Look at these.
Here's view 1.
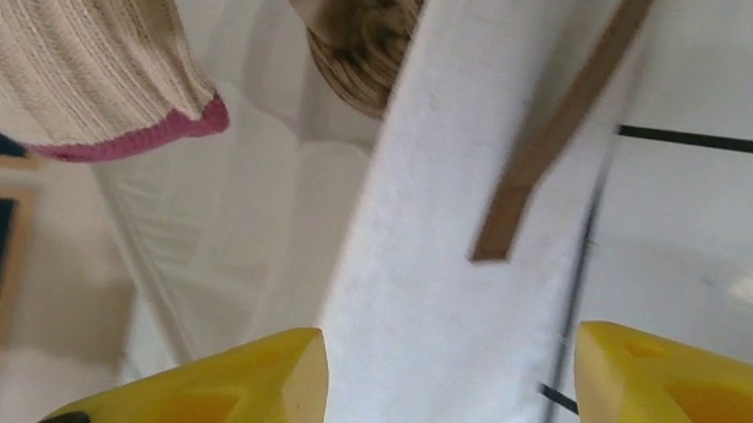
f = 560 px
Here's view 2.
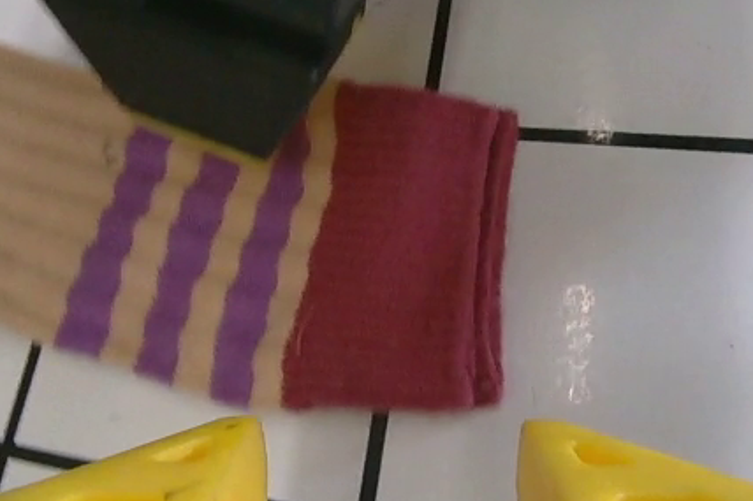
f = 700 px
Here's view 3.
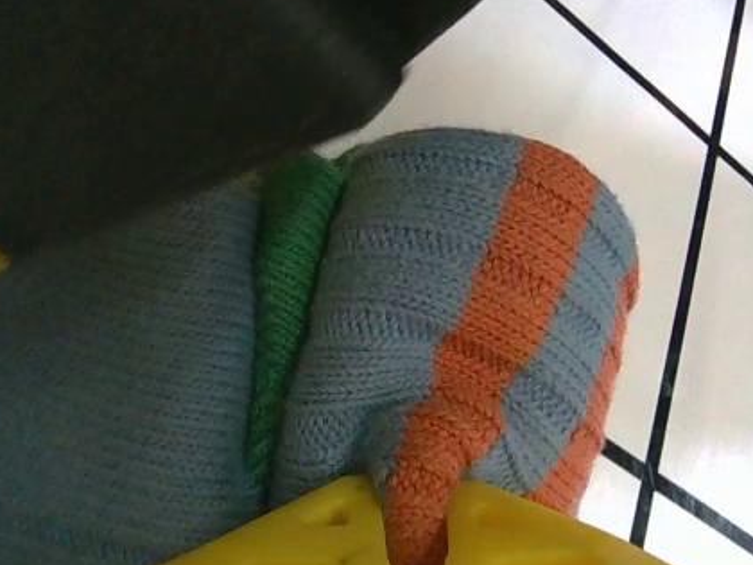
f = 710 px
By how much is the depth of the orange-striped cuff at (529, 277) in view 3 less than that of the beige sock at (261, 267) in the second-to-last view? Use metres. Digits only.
0.092
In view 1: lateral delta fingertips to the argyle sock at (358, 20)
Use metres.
left 0.027
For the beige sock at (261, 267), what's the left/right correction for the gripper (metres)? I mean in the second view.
left 0.033
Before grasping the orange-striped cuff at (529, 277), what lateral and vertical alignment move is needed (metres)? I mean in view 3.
right 0.017; up 0.030
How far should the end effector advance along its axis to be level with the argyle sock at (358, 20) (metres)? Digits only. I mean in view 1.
0.106
